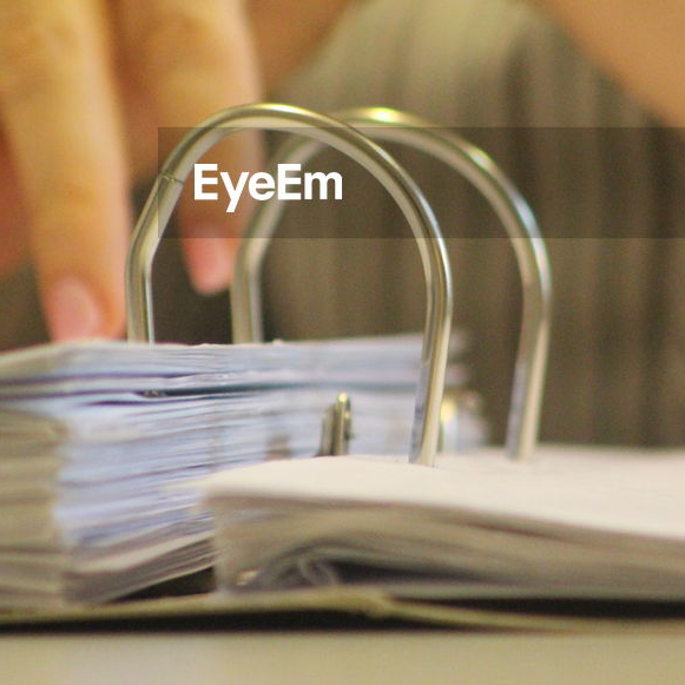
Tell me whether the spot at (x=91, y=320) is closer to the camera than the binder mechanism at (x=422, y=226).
Nope
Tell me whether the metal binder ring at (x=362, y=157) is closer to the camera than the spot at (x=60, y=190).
Yep
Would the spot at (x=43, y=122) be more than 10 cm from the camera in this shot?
Yep
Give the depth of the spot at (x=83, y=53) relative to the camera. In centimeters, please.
Roughly 27.3 cm from the viewpoint.
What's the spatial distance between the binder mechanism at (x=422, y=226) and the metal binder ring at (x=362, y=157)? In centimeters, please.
roughly 1.4 cm
